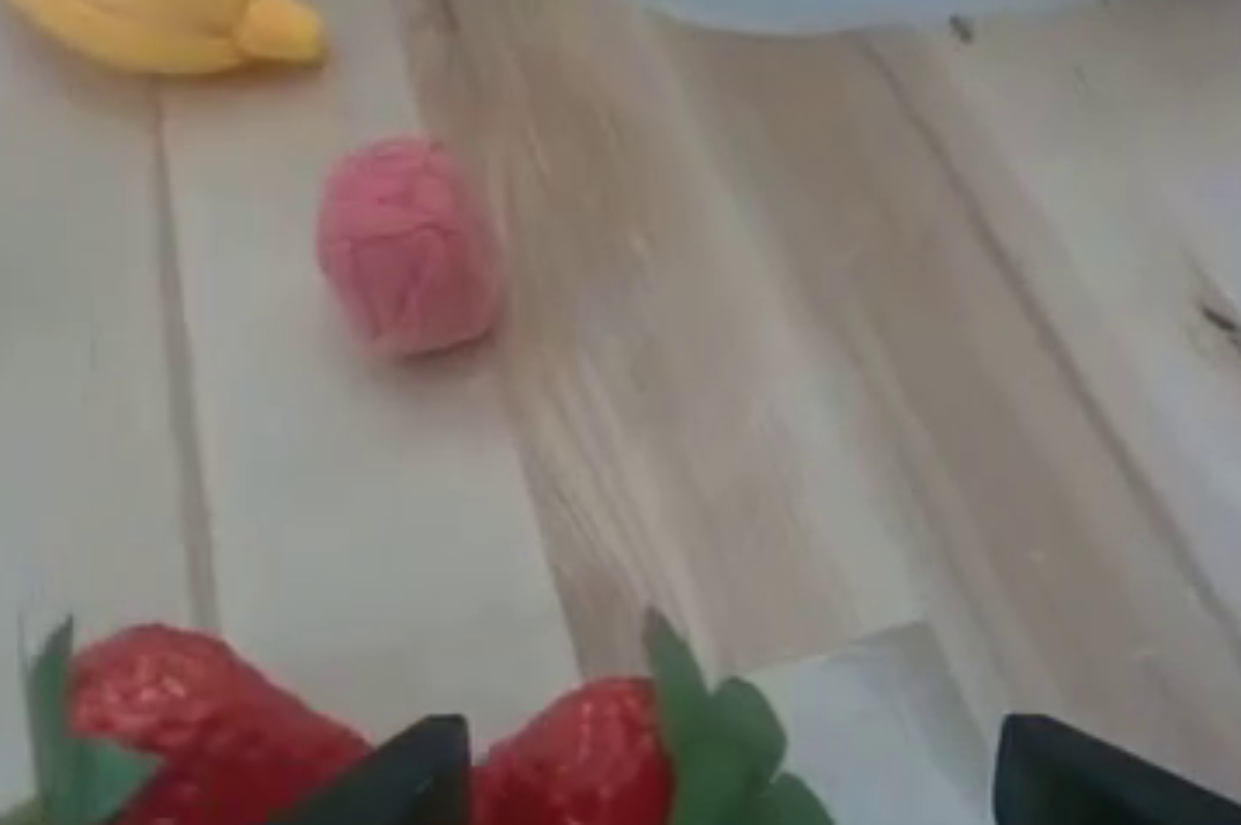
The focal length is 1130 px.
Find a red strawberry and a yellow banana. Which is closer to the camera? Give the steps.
Red strawberry: at (577, 781), depth ≈ 11.4 cm
Yellow banana: at (161, 1), depth ≈ 18.5 cm
Depths: 11.4 < 18.5
Answer: red strawberry
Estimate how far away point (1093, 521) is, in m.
0.147
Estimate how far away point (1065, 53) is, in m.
0.189
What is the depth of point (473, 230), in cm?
15.3
